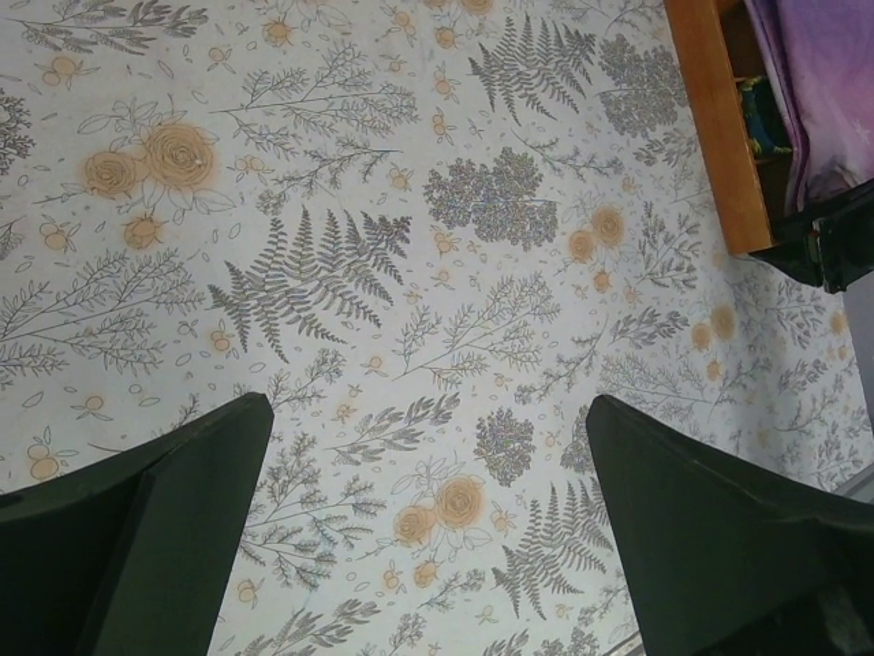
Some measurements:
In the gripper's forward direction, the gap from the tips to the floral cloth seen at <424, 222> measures 253 mm.
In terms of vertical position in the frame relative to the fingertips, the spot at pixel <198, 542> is further down.
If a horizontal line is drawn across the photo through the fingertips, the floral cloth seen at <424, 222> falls above it.
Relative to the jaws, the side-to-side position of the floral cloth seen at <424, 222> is 8 mm left.
